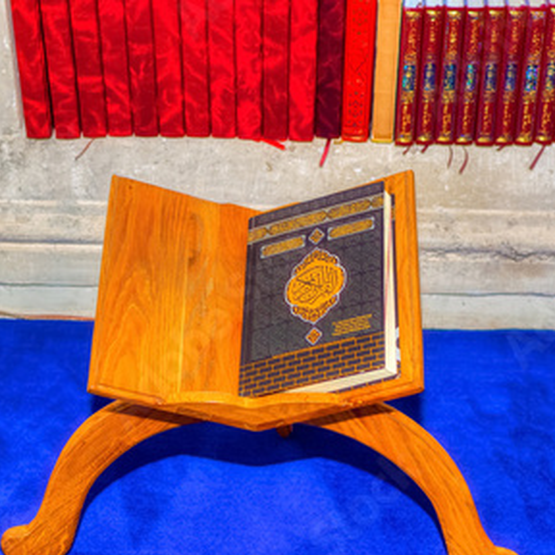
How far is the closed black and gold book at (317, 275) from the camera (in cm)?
155.1
